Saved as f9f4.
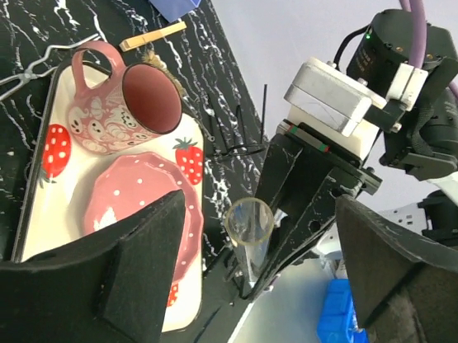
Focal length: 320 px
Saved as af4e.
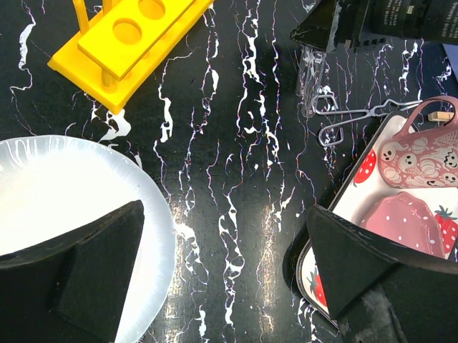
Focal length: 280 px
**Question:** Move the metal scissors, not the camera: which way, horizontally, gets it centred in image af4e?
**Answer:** left

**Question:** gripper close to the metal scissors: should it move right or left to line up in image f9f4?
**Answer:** left

